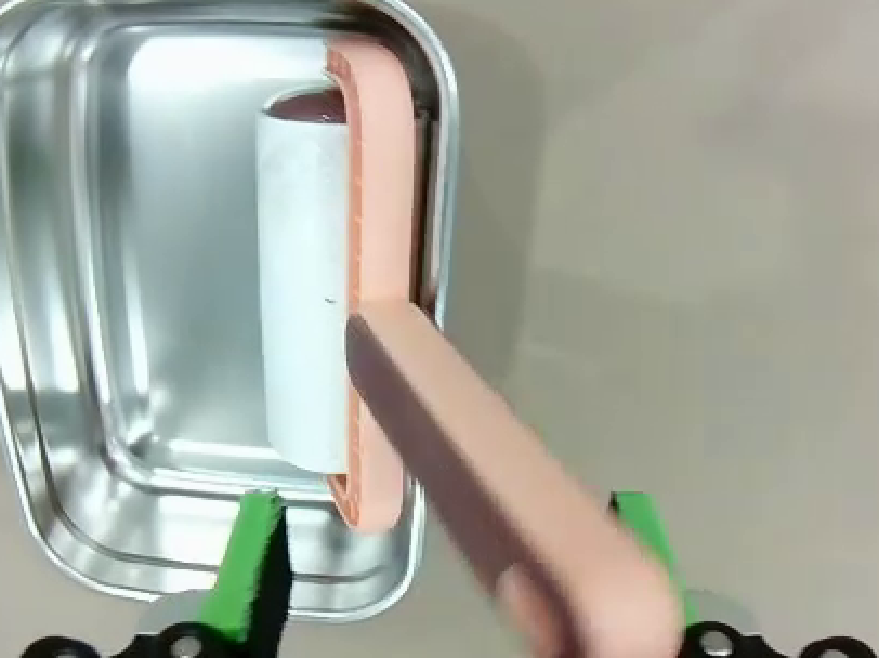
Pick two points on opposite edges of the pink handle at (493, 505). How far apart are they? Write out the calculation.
Actual size ≈ 2.3 cm
Opposite edges: (455, 541), (549, 454)
Apparent size = √((549 − 455)² + (541 − 454)²) = 128 px
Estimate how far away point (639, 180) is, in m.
0.234
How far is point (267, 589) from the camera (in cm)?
11.9
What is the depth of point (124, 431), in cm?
26.5
